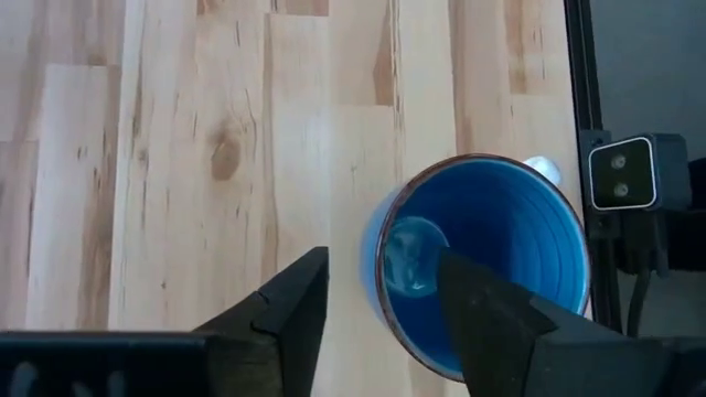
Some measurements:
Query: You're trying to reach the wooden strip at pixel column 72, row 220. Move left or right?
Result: left
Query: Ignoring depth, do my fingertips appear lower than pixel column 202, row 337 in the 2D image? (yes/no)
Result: no
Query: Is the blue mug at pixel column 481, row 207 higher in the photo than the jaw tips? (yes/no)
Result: yes
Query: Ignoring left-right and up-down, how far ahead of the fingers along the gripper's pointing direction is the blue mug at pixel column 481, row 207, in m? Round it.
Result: 0.08 metres
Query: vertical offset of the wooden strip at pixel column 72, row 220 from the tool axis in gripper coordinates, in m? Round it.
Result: down: 0.03 metres
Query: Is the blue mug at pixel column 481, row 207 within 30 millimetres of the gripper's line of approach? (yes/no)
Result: no
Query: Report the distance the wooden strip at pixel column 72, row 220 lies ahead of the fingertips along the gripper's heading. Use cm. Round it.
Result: 10 centimetres
